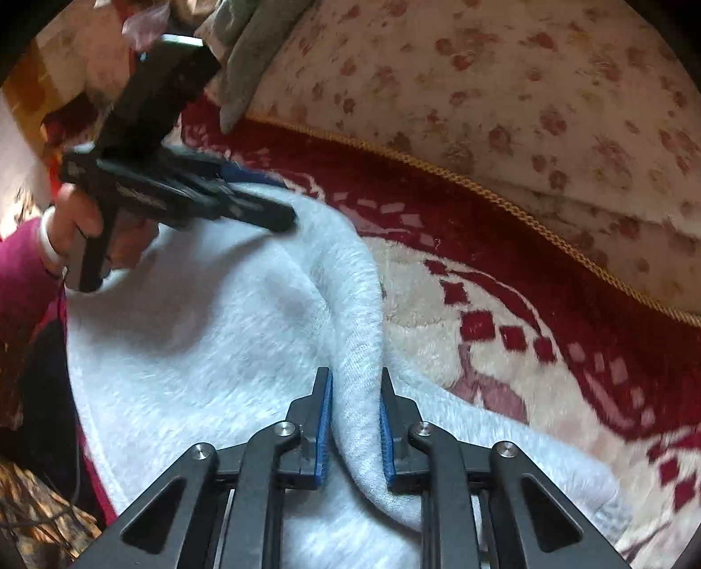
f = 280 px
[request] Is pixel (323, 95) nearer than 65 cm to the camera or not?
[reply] Yes
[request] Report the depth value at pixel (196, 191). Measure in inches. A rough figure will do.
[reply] 5 in
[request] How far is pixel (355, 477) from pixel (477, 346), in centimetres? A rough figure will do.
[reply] 12 cm
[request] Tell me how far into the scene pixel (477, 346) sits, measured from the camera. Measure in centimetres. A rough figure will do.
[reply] 16 cm
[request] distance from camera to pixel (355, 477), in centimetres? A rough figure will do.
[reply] 8 cm
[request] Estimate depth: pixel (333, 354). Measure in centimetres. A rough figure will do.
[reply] 11 cm
